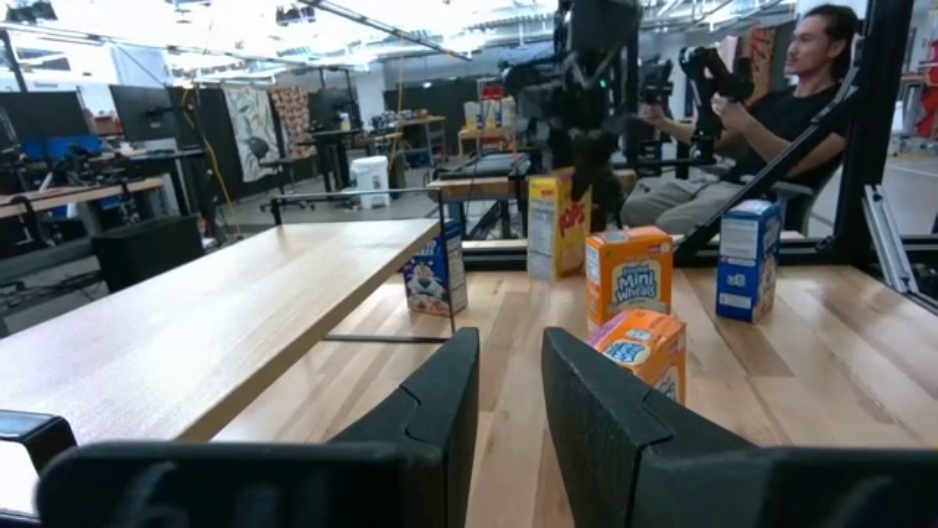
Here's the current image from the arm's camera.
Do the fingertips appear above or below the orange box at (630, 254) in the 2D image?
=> Below.
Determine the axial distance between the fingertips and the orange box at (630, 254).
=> 0.334m.
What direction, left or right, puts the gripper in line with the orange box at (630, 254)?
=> Right.
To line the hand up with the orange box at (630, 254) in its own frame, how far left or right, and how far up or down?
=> 0.140m to the right and 0.087m down.
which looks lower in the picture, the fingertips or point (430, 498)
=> Point (430, 498).
